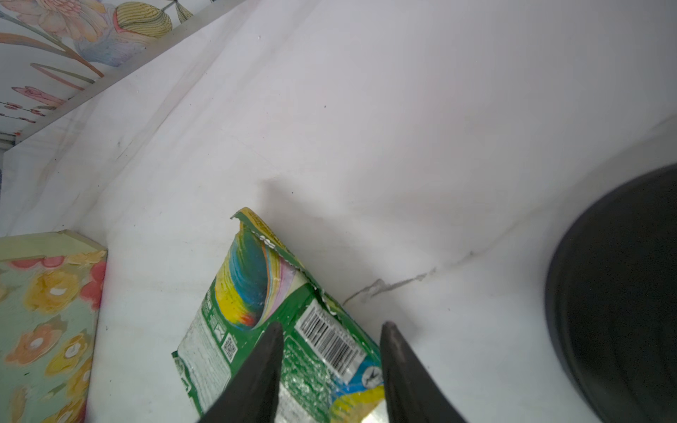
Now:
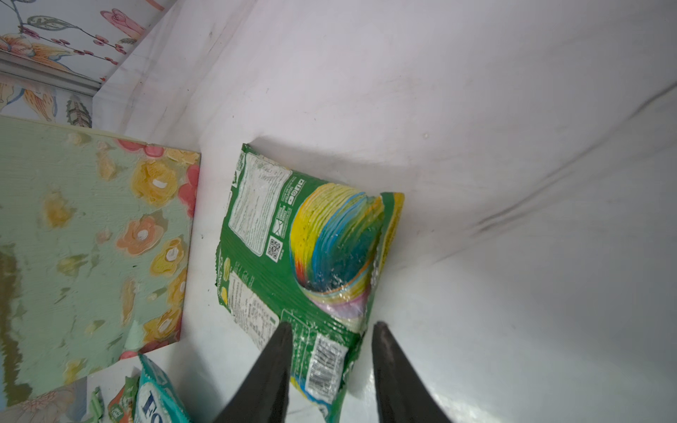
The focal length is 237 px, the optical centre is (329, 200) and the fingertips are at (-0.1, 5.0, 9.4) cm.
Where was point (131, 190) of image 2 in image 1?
[24, 306]
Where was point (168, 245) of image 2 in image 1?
[68, 344]
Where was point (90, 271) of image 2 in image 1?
out of view
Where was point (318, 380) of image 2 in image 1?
out of view
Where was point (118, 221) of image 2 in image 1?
[8, 339]
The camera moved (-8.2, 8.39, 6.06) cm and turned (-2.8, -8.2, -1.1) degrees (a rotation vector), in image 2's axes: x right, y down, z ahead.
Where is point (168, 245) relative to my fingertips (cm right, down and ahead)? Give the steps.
In image 1: (68, 344)
Lens distortion: small, but non-square pixels can throw off triangulation
Depth ≈ 23.8 cm
Right of the camera ≈ -16.2 cm
Down from the camera ≈ 4.3 cm
From the fingertips = (right, down, depth) − fingertips = (-16.2, 4.3, 23.8) − (-0.1, 5.0, 9.4) = (-16.1, -0.7, 14.4) cm
Would the fingertips close on that exact spot? no
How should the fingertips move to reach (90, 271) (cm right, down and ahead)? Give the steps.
In image 1: out of view, so can't triangulate
Depth ≈ 18.8 cm
Right of the camera ≈ -19.0 cm
Down from the camera ≈ 5.3 cm
From the fingertips = (right, down, depth) − fingertips = (-19.0, 5.3, 18.8) − (-0.1, 5.0, 9.4) = (-18.9, 0.3, 9.4) cm
Would the fingertips close on that exact spot? no
